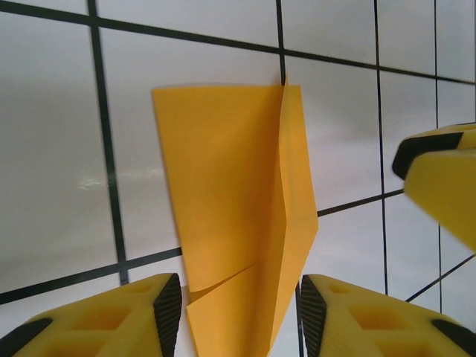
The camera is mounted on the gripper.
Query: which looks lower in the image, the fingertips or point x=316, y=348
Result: Point x=316, y=348.
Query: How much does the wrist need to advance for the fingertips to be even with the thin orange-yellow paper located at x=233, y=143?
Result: ~0.077 m.
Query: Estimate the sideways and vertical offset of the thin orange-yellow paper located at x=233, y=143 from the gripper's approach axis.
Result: Left: 0.003 m, up: 0.021 m.
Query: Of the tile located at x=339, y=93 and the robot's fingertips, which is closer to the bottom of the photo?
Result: The robot's fingertips.
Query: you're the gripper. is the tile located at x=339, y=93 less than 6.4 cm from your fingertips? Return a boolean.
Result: False
